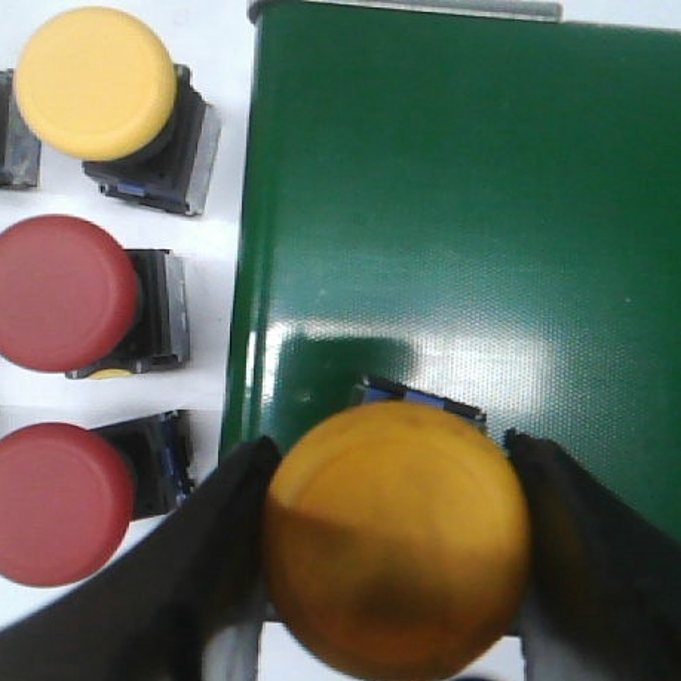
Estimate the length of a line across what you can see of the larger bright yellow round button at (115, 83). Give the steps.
Actual size ≈ 3.8 cm
Endpoints: (15, 83), (175, 83)
Apparent size = 175 - 15 = 160 px
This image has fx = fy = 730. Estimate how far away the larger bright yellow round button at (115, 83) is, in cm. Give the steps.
Distance = focal length · actual size / apparent size = 730 · 3.8 / 160 = 17.3 cm
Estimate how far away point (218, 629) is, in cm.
8.4
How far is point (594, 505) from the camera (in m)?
0.095
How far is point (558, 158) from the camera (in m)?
0.187
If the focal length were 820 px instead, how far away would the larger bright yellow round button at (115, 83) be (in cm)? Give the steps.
Distance = focal length · actual size / apparent size = 820 · 3.8 / 160 = 19.5 cm
